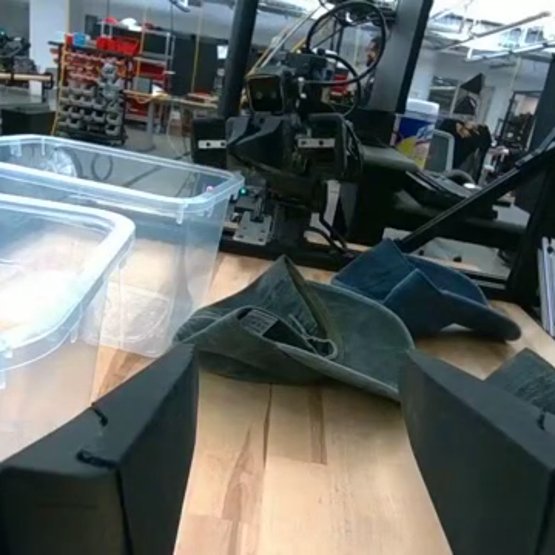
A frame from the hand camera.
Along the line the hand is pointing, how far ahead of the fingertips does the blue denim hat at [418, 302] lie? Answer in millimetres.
Approximately 353 mm.
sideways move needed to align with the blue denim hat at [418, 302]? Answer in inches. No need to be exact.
Right: 6 in.
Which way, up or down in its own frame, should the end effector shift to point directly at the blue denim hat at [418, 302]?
Down.
